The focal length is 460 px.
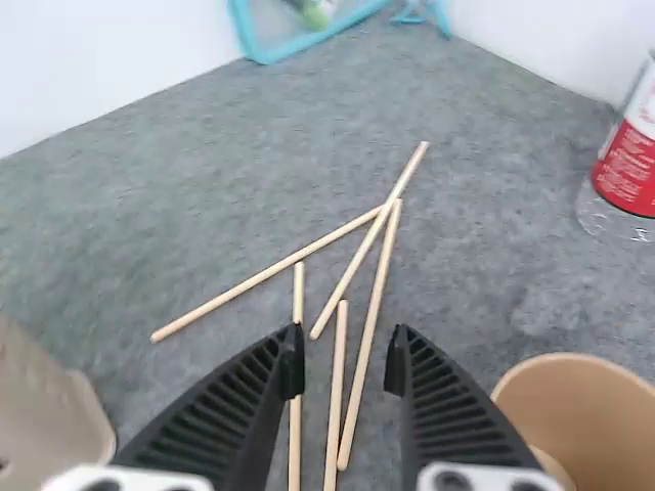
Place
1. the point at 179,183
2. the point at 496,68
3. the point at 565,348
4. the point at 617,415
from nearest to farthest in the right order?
the point at 617,415
the point at 565,348
the point at 179,183
the point at 496,68

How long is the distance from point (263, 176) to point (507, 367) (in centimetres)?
21.9

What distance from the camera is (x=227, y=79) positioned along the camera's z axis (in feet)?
1.44

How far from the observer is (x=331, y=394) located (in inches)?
10.21

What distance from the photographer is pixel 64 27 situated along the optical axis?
392 mm

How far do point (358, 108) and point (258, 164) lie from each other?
0.10 meters

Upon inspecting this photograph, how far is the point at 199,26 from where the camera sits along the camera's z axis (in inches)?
18.55

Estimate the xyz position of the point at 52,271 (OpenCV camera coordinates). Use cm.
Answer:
(-19.5, 1.7, 31.7)

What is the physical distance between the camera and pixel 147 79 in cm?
46.4

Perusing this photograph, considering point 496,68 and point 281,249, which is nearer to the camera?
point 281,249

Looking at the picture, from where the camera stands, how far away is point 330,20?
53.2 cm

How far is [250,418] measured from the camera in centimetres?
9.2

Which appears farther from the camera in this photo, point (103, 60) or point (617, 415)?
point (103, 60)

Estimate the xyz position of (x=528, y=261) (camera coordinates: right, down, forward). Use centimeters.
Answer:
(12.5, 1.0, 30.2)

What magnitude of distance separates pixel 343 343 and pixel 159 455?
0.20m

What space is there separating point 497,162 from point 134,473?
33.7 centimetres

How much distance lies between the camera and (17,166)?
0.38m
